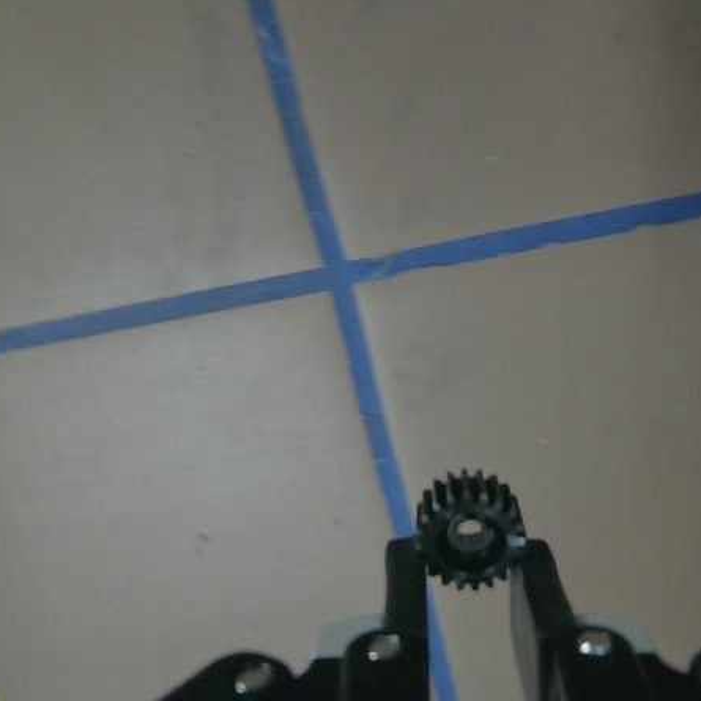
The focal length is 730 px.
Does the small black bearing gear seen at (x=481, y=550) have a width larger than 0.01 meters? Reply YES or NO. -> YES
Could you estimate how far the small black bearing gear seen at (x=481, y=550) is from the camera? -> 14.7 centimeters
